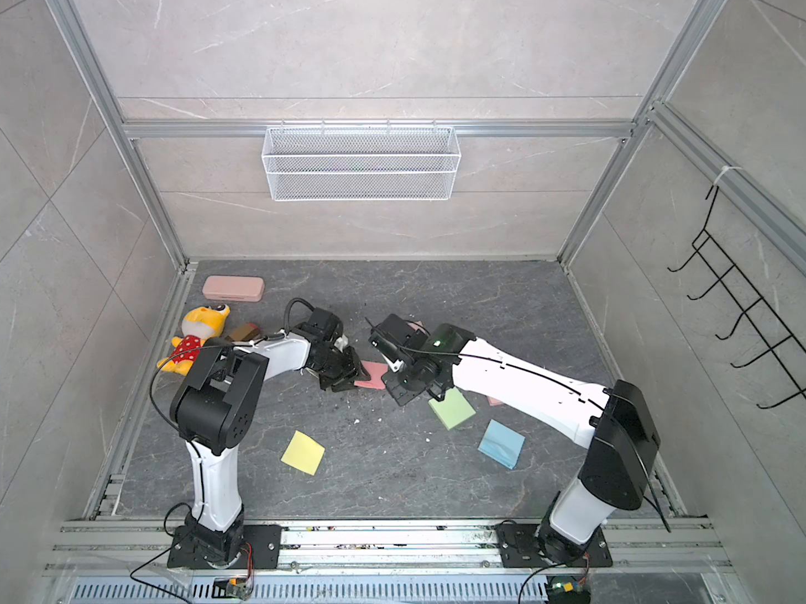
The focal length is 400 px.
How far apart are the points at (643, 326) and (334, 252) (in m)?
0.84
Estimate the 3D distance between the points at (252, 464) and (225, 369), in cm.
37.4
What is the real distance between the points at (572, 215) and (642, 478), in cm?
87.3
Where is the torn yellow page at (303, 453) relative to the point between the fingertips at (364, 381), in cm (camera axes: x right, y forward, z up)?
-13.3, -8.9, -13.5
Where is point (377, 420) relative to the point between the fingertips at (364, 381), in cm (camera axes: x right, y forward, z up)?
2.9, -4.8, -7.9
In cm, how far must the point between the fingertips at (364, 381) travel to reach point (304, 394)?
14.5
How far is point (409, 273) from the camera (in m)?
1.20
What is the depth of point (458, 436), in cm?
89.2
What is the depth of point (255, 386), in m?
0.53
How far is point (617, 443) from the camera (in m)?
0.42
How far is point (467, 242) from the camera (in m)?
1.24
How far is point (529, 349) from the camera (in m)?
1.03
